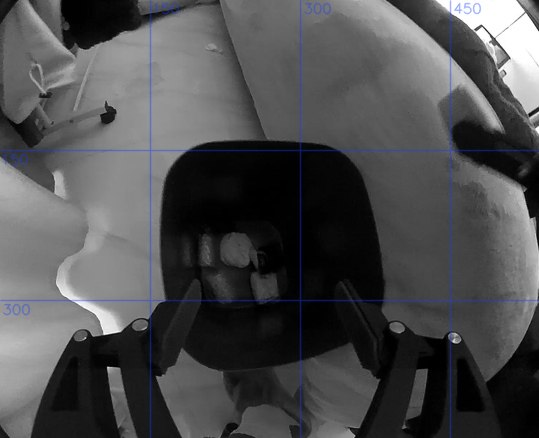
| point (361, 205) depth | 235 mm |
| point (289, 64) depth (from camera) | 311 mm |
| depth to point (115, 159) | 437 mm |
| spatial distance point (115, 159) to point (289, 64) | 444 mm |
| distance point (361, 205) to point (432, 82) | 162 mm |
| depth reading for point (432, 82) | 145 mm |
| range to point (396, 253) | 201 mm |
